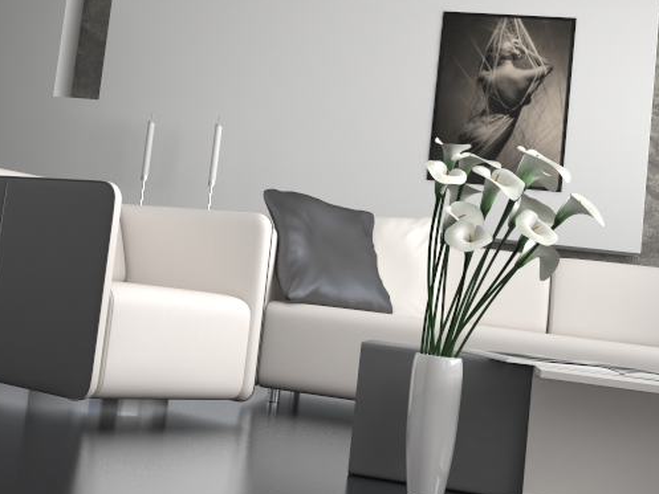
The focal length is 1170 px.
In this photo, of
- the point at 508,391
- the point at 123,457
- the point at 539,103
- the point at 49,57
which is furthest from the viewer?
the point at 49,57

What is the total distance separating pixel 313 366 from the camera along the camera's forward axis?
173 inches

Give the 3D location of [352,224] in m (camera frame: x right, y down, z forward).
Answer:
(0.09, -0.09, 4.79)

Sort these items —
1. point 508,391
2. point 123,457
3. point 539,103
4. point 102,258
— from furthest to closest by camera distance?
point 539,103, point 102,258, point 508,391, point 123,457

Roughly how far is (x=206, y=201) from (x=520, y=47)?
6.73 ft

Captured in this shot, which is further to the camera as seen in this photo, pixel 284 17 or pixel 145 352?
pixel 284 17

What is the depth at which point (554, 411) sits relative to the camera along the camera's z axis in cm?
277

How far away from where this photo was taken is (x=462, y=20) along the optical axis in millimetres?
6866

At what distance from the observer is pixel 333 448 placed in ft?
10.9

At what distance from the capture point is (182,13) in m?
7.14

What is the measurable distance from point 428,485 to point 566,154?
173 inches

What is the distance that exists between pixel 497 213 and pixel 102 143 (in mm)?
2430

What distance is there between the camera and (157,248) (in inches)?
158

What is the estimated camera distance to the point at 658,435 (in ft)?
8.99

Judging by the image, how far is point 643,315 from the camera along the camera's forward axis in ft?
15.9

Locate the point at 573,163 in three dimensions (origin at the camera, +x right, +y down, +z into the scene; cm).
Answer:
(135, -48, 672)

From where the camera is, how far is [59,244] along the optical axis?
10.8 feet

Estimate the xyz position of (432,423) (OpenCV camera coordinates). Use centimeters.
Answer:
(22, 38, 261)

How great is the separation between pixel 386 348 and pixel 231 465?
18.2 inches

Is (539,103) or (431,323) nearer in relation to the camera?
(431,323)

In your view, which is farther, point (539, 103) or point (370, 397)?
point (539, 103)

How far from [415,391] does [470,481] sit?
320 millimetres

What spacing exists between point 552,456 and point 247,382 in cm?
127
